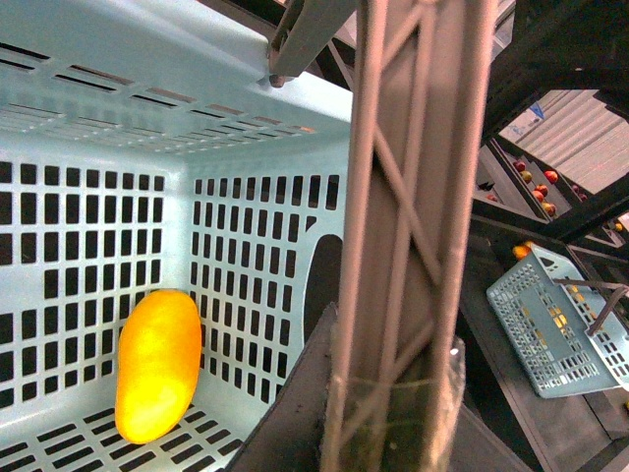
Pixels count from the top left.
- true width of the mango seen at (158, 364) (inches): 2.4
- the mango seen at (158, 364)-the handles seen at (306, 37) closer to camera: handles
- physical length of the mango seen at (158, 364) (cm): 11.1
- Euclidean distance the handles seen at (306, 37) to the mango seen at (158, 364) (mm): 256
